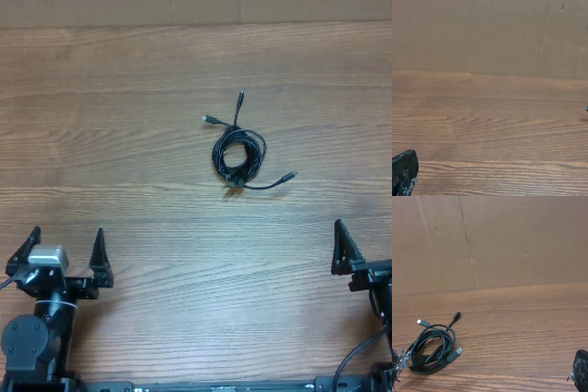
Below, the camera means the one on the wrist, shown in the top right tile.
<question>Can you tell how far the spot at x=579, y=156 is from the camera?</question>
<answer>0.309 m</answer>
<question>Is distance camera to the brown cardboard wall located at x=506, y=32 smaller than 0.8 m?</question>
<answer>Yes</answer>
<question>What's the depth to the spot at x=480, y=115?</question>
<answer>0.409 m</answer>
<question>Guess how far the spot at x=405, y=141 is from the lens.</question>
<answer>0.335 m</answer>
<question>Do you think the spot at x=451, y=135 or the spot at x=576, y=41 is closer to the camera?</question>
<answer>The spot at x=451, y=135</answer>
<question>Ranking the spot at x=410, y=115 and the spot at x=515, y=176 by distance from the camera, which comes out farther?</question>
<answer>The spot at x=410, y=115</answer>
